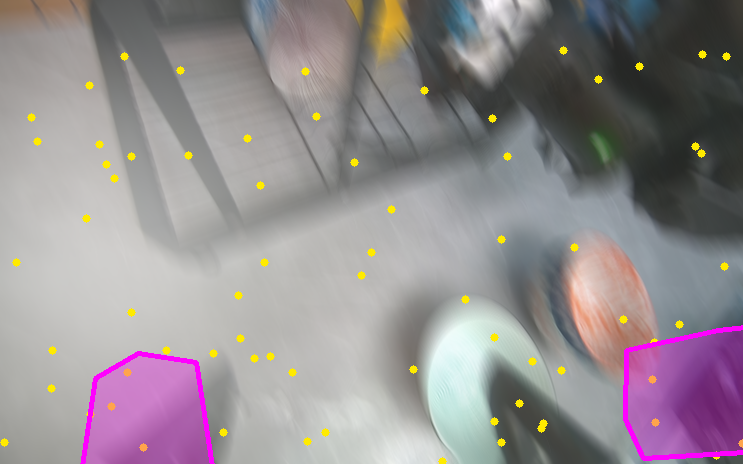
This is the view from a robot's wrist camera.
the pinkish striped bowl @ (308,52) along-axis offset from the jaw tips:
33 cm.
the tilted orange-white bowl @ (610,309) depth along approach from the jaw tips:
15 cm.
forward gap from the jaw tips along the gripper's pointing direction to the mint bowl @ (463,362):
11 cm.
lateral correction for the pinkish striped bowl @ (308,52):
Left.
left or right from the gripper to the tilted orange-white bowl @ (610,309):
Right.
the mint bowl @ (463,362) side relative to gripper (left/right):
Right.
